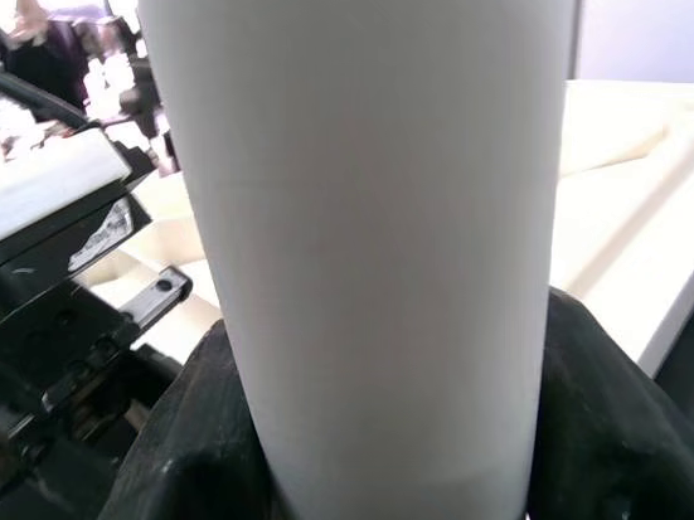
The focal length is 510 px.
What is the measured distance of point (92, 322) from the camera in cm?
14.9

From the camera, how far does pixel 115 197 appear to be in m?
0.132

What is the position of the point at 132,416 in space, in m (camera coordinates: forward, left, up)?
(0.169, 0.072, -0.052)

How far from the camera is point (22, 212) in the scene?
11.5cm

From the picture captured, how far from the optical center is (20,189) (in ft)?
0.382

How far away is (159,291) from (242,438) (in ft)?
0.428

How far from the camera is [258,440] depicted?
0.060 metres

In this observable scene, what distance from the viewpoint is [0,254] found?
11.1cm

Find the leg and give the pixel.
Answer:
(364, 234)

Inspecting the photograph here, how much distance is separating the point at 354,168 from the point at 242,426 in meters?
0.032

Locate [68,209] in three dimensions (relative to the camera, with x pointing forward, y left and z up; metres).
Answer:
(0.122, 0.068, 0.012)

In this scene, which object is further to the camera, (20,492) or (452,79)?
(20,492)

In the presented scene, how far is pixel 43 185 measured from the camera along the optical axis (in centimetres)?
11.9

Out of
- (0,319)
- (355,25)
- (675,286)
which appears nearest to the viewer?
(355,25)

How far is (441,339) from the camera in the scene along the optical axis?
0.052 meters

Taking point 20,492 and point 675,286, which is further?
point 675,286
